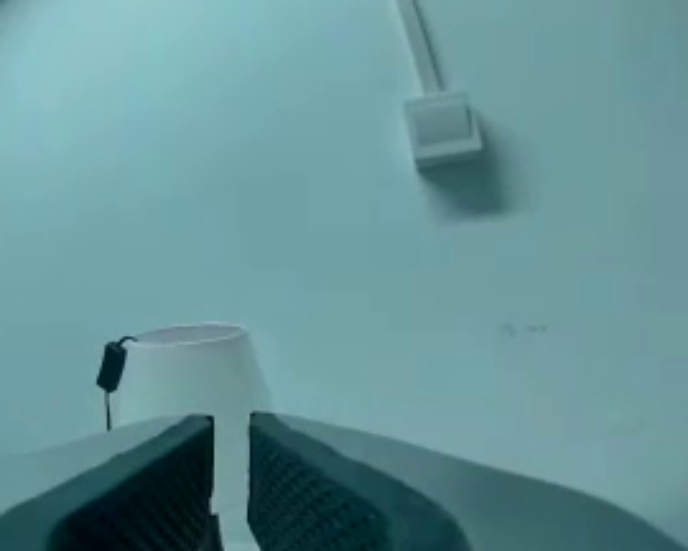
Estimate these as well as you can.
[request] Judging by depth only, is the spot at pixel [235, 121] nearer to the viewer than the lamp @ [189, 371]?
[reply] nope
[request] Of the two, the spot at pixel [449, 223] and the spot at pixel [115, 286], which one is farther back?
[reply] spot at pixel [115, 286]
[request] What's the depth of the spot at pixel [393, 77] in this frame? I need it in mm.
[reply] 516
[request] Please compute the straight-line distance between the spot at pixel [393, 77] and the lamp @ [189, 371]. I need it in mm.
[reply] 467
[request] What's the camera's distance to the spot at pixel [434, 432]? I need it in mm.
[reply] 520
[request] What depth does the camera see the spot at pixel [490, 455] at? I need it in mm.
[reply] 505
